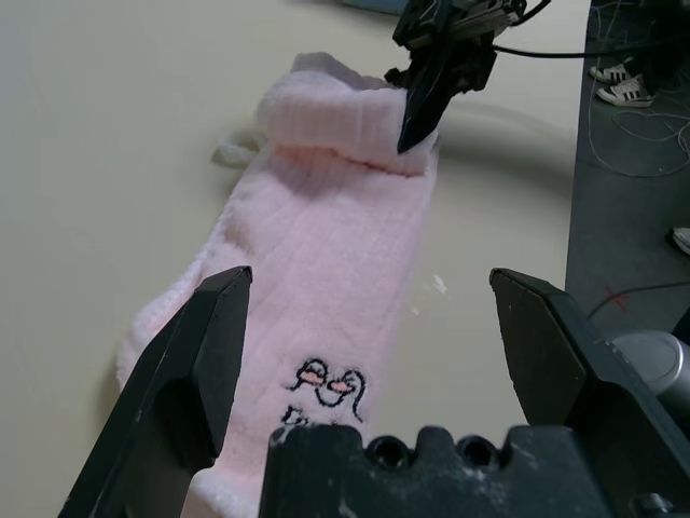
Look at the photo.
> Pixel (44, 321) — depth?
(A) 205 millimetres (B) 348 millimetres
A
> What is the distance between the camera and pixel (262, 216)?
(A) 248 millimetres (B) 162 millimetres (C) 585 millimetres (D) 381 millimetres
A
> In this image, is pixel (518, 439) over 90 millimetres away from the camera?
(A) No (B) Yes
A
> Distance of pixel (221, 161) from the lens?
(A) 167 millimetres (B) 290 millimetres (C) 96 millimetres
B
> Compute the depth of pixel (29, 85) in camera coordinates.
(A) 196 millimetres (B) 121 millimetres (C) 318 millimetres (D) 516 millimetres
C
